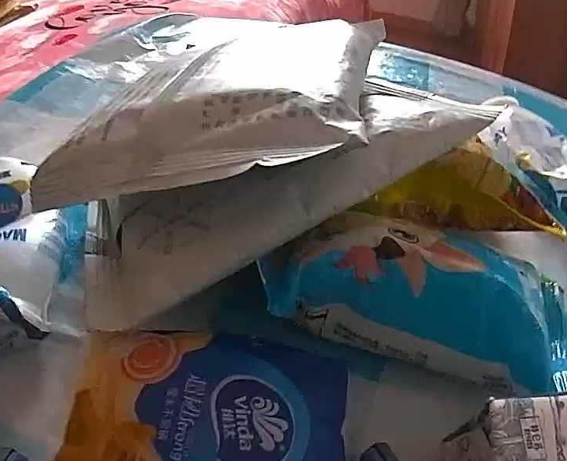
Looking at the point at (125, 166) and the point at (507, 248), the one further back is the point at (507, 248).
From the lens, the point at (511, 112) is about 9.3 in away.
The point at (103, 386) has a depth from the camera of 4.4 in.
Given the point at (496, 374) and the point at (1, 47), the farther one from the lens is the point at (1, 47).
The point at (290, 207) is at a depth of 5.1 in.
